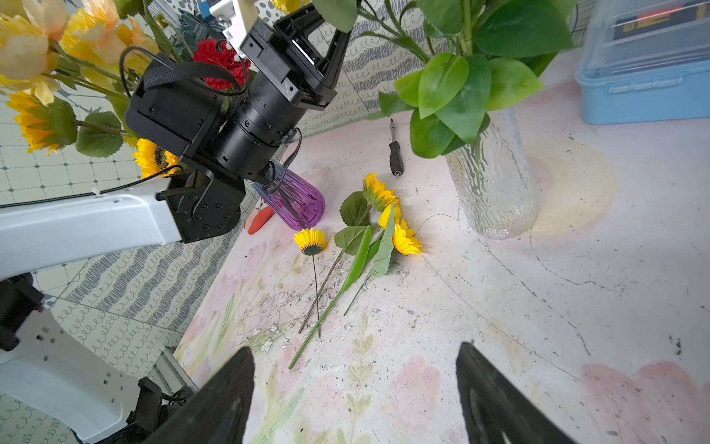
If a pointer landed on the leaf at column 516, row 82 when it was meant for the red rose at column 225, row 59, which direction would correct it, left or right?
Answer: left
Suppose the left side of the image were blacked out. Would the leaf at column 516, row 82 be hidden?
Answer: no
